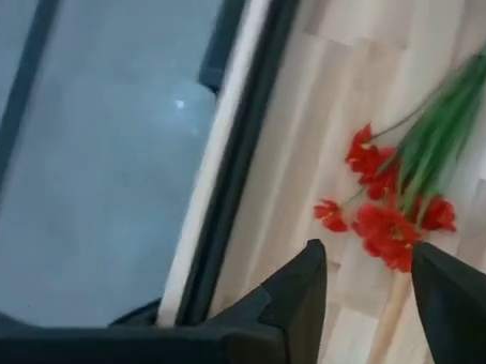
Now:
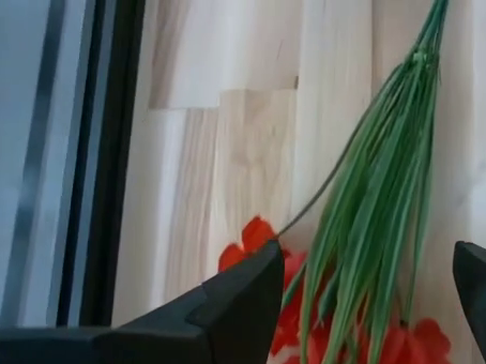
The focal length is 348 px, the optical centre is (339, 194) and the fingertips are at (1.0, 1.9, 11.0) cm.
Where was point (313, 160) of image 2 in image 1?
[404, 98]
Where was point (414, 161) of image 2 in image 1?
[467, 113]
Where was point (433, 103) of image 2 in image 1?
out of view
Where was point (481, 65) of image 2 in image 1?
out of view
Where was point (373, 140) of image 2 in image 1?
[448, 96]
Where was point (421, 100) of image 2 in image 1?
[480, 79]
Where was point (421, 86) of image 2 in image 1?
[482, 72]
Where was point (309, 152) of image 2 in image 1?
[403, 93]
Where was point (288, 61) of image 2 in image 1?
[402, 30]
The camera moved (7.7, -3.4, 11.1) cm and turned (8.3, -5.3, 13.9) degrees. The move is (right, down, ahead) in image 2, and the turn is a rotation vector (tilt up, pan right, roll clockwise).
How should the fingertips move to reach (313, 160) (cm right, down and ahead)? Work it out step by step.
Match in image 1: (404, 98)
Lens distortion: small
With the camera's turn undone = (404, 98) rotated by (-8.3, 5.3, -13.9) degrees = (416, 132)
Disparity in x = 416 − 313 = 103 px
Pixels from centre = 416 − 339 = 77 px
Depth = (focal length × move right − pixels from centre × move ahead) / disparity = (348 × 7.7 − 77 × 11.1) / 103 = (2679.6 − 854.7) / 103 = 1824.9 / 103 = 17.7 cm
Right of the camera = (x − centre x) × depth / focal length = (313 − 339) × 17.7 / 348 = -1.3 cm
Down from the camera = (y − centre y) × depth / focal length = (160 − 194) × 17.7 / 348 = -1.7 cm
Offset = (right, down, depth) − fingertips = (-1.3, -1.7, 17.7) − (1.0, 1.9, 11.0) = (-2.3, -3.6, 6.7) cm
Between the fingers? no
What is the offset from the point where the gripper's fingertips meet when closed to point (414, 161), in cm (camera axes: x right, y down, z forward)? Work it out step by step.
Match in image 1: (467, 113)
Lens distortion: small
With the camera's turn undone = (467, 113) rotated by (-8.3, 5.3, -13.9) degrees = (483, 130)
Disparity in x = 483 − 414 = 69 px
Pixels from centre = 483 − 339 = 144 px
Depth = (focal length × move right − pixels from centre × move ahead) / disparity = (348 × 7.7 − 144 × 11.1) / 69 = (2679.6 − 1598.4) / 69 = 1081.2 / 69 = 15.7 cm
Right of the camera = (x − centre x) × depth / focal length = (414 − 339) × 15.7 / 348 = 3.4 cm
Down from the camera = (y − centre y) × depth / focal length = (161 − 194) × 15.7 / 348 = -1.5 cm
Offset = (right, down, depth) − fingertips = (3.4, -1.5, 15.7) − (1.0, 1.9, 11.0) = (2.4, -3.4, 4.7) cm
Between the fingers? no
